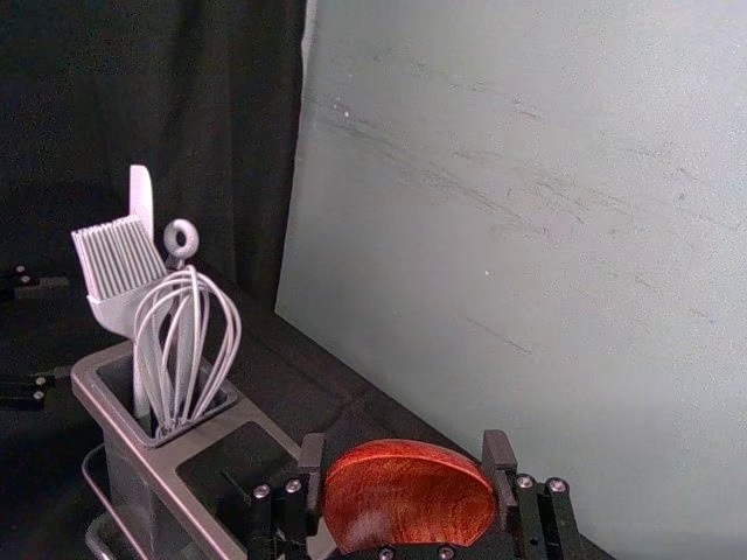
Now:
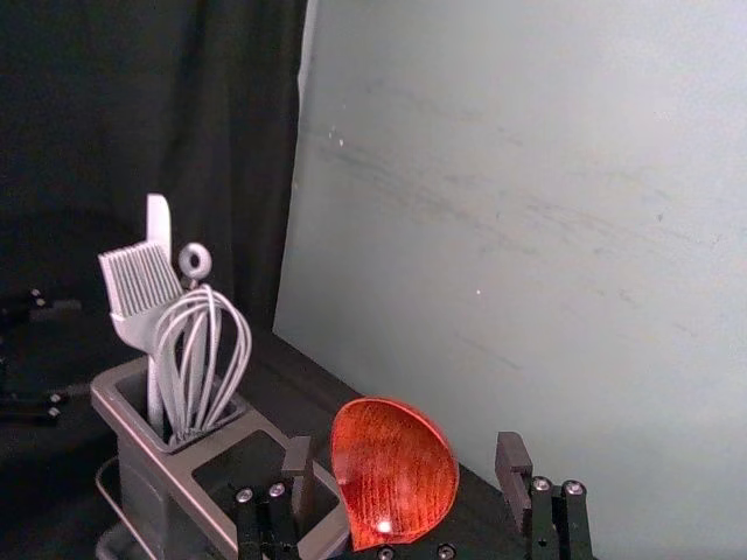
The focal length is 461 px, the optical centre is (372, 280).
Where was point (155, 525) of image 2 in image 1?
[143, 517]
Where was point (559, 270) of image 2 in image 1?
[572, 251]
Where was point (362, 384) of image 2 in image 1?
[365, 365]
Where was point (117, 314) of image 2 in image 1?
[93, 296]
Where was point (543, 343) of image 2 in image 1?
[552, 326]
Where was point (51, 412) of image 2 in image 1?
[36, 395]
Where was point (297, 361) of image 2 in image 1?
[297, 342]
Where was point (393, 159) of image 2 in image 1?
[401, 132]
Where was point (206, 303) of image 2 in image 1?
[190, 286]
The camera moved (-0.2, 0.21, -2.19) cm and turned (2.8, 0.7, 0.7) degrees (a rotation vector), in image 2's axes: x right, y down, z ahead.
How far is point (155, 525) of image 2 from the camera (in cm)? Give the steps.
In image 1: (143, 517)
Lens distortion: small
With the camera's turn undone = (143, 517) rotated by (-2.8, -0.7, -0.7) degrees = (133, 551)
Parallax in y = 551 - 525 = 26 px
Pixels from centre = 551 - 280 = 271 px
Depth = (focal length * move down - pixels from centre * move ahead) / parallax = (461 * 0.21 - 271 * (-2.19)) / 26 = (96.81 - (-593.49)) / 26 = 690.3 / 26 = 26.5 cm
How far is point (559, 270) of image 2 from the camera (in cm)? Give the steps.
In image 1: (572, 251)
Lens distortion: small
With the camera's turn undone = (572, 251) rotated by (-2.8, -0.7, -0.7) degrees = (565, 271)
Parallax in x = 565 - 559 = 6 px, too small to triangulate
Depth ~ 65.1 cm
